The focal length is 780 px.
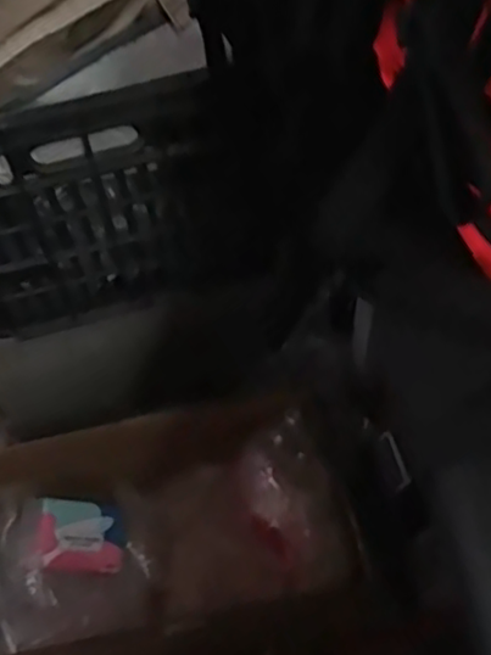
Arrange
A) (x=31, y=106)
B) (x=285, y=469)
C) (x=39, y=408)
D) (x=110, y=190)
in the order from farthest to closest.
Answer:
(x=39, y=408), (x=285, y=469), (x=110, y=190), (x=31, y=106)

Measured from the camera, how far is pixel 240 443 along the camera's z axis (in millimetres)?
907

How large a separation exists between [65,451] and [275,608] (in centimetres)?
29.9

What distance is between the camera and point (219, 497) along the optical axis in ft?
3.262

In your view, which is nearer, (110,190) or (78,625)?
(110,190)

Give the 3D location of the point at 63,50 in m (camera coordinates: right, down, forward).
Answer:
(-0.144, -0.219, 0.639)

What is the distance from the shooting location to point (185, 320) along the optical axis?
0.880m

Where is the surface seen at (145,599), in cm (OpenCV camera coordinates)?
(-12.8, 34.9, 98.1)

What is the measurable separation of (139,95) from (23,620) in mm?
602

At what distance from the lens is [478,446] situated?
15.73 inches

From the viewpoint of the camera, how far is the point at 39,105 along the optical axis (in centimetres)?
60.1

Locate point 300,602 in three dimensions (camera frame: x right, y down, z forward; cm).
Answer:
(5.9, 29.8, 82.6)

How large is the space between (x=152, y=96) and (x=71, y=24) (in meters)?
0.098

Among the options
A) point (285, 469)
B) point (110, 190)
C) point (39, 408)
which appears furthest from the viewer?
point (39, 408)

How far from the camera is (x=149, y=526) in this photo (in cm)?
99.6

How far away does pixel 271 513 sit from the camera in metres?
0.843

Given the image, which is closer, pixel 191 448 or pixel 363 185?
pixel 363 185

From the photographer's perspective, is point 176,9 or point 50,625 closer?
point 176,9

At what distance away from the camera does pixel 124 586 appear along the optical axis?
98.6 cm

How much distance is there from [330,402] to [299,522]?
0.151 meters

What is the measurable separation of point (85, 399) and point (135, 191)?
0.352m

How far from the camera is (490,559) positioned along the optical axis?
38.0cm

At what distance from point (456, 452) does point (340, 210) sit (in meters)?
0.141
